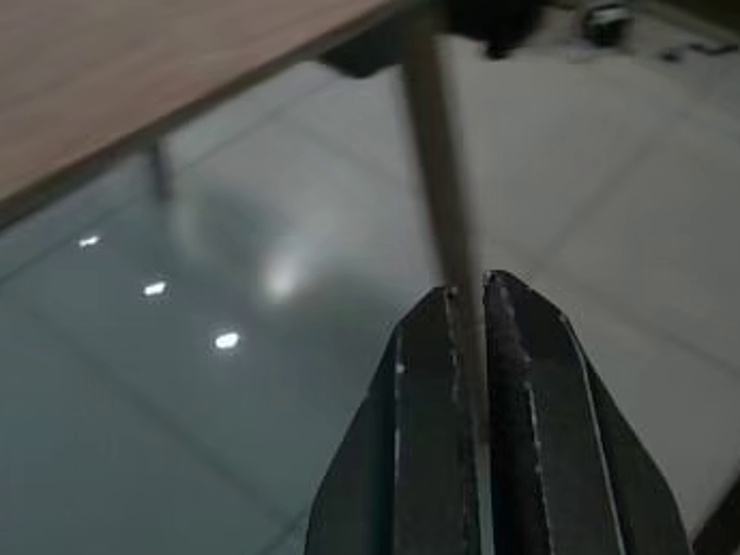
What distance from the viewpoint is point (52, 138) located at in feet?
1.091

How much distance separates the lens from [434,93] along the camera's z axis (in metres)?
0.727

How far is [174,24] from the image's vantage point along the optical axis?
39.3 centimetres

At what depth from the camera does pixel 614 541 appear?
0.070 metres

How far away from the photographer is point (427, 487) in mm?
76

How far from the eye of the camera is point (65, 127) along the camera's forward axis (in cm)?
33.7

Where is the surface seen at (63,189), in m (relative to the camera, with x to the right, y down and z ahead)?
(-0.112, -0.032, 0.328)

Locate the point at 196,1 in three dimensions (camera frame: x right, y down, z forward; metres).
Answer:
(-0.081, -0.129, 0.407)

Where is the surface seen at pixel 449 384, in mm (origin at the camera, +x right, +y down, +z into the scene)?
(8, 10, 87)

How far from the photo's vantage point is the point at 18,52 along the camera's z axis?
1.218 ft

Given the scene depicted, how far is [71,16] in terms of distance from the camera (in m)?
0.395

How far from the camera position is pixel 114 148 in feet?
1.101
